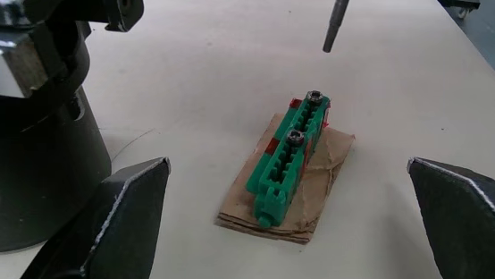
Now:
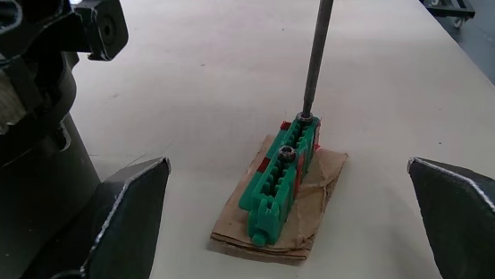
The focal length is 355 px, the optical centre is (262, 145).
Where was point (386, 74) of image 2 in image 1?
[393, 61]
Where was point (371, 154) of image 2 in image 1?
[376, 138]
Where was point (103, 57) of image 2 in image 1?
[120, 28]
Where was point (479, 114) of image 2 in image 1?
[483, 104]
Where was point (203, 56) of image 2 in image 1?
[210, 34]
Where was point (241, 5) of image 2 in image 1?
out of view
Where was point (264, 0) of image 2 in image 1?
out of view
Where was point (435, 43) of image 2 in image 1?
[443, 32]
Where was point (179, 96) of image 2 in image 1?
[186, 73]
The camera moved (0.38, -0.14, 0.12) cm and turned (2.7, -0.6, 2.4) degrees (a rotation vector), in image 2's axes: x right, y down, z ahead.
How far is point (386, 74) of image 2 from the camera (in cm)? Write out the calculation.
Match in image 1: (393, 61)
Lens distortion: small
Corrected for the turn = (393, 61) rotated by (-2.7, 0.6, -2.4) degrees = (393, 73)
Parallax in x = 393 − 386 = 7 px, too small to triangulate
Depth by eye ≈ 16.7 cm
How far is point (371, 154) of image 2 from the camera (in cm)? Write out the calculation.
Match in image 1: (376, 138)
Lens distortion: small
Corrected for the turn = (376, 138) rotated by (-2.7, 0.6, -2.4) degrees = (380, 150)
Parallax in x = 380 − 371 = 9 px, too small to triangulate
Depth by eye ≈ 12.5 cm
